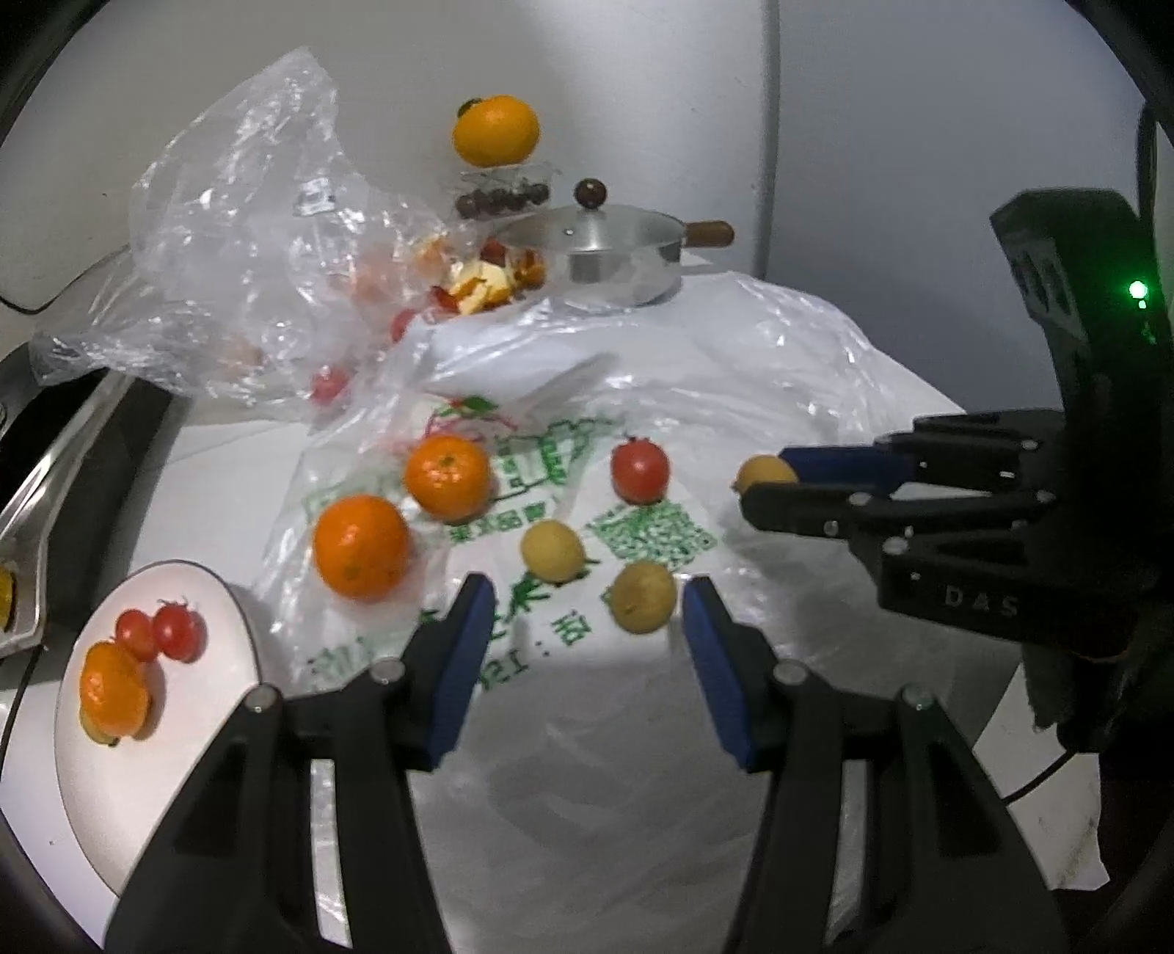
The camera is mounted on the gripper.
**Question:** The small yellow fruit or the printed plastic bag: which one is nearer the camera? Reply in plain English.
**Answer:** I'd say the small yellow fruit.

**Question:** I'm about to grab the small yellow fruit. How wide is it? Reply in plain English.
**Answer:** I'd say 27 mm.

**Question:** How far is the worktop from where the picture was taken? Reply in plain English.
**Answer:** I'd estimate 247 mm.

